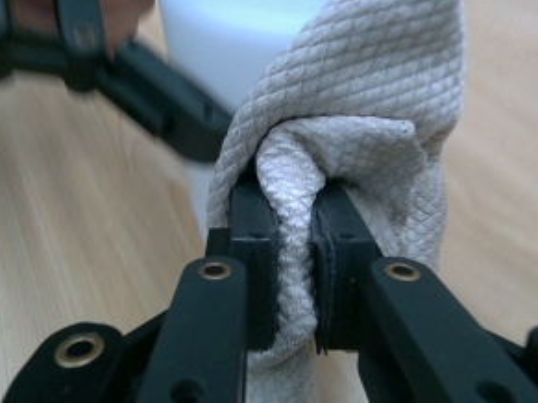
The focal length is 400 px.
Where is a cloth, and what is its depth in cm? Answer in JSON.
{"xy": [357, 98], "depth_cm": 8.3}
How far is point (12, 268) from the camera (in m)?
0.19
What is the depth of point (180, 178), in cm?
22.0
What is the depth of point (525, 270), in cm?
18.1
